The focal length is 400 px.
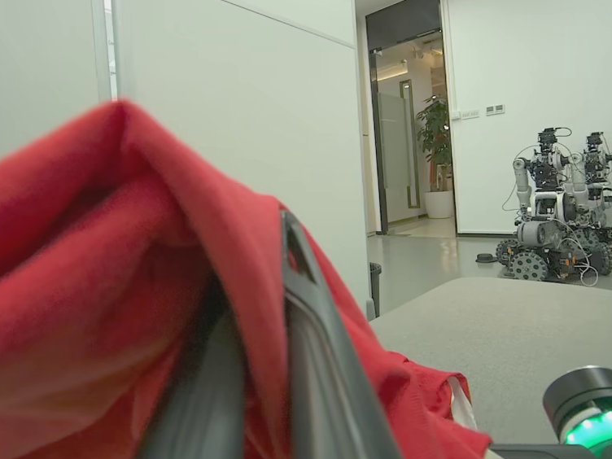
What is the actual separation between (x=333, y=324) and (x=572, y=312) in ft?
3.562

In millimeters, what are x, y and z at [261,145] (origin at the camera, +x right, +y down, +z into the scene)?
(-128, -247, 1150)

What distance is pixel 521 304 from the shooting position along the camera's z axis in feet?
3.363

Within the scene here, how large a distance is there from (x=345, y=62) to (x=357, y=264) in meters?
0.747

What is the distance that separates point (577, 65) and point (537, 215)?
1.422 metres

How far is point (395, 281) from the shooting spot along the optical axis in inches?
110.42

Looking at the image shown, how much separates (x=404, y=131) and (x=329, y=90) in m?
3.172

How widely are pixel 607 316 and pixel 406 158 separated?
11.864ft

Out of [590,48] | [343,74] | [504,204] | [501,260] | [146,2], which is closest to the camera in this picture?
[146,2]

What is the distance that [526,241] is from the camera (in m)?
2.478

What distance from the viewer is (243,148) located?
1.097 meters

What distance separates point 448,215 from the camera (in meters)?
4.321

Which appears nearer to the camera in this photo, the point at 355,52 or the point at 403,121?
the point at 355,52

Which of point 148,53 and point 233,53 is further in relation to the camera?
point 233,53

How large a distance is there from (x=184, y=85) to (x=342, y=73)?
2.236 ft

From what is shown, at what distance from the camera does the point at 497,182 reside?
3.733 meters

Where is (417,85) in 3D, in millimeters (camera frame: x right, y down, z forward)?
(1144, -1485, 4155)

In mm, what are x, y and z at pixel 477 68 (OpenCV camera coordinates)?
(1512, -1427, 3624)

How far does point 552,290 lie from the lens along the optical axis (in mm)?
1140

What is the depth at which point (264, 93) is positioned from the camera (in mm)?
1147

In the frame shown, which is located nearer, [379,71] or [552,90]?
[552,90]

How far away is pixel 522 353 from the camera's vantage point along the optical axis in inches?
30.64

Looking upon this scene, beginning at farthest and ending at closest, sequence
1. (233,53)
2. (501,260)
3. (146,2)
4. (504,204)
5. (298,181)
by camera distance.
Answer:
(504,204) → (501,260) → (298,181) → (233,53) → (146,2)
